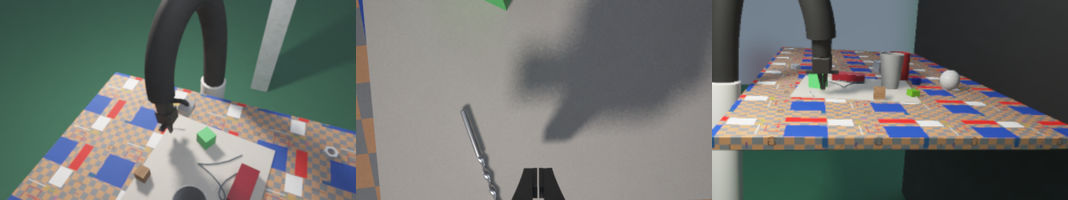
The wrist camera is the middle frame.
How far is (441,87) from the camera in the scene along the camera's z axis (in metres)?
0.13

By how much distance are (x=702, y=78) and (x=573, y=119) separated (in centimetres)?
7.0

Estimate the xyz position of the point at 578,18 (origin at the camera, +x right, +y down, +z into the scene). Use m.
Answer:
(0.022, -0.040, 0.130)

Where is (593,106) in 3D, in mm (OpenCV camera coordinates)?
(31, 3, 135)

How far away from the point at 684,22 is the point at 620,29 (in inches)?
1.29

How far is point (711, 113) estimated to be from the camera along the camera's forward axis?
13.8 centimetres

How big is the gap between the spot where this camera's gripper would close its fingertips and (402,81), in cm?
8.1

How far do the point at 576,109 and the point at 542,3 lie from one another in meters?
0.06

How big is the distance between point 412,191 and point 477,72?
0.07m

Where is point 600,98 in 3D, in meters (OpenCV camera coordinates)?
(0.034, -0.001, 0.135)

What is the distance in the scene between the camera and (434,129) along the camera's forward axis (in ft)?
0.44

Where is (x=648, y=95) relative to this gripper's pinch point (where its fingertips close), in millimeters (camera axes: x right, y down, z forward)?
(58, -36, 14)

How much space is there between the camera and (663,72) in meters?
0.13

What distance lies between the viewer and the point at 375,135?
13.4 centimetres

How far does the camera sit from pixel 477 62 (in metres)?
0.13

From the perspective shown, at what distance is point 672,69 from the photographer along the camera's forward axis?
0.13 m

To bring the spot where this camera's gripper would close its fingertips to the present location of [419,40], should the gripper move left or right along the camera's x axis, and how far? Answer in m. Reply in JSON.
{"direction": "left", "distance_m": 0.058}

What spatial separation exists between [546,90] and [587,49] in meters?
0.03

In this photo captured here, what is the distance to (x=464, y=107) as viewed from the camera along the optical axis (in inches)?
5.25

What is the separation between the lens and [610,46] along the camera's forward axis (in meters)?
0.13

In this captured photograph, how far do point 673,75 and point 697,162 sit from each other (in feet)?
0.16
